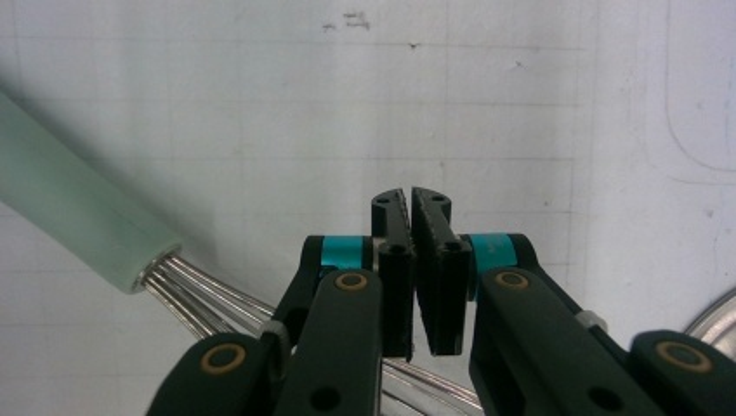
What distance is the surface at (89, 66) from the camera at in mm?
~121 millimeters
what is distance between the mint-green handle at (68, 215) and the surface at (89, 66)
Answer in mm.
~49 millimeters
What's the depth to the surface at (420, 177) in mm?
~130 millimeters
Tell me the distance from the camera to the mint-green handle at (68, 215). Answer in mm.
~119 millimeters
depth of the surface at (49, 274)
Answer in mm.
~127 millimeters
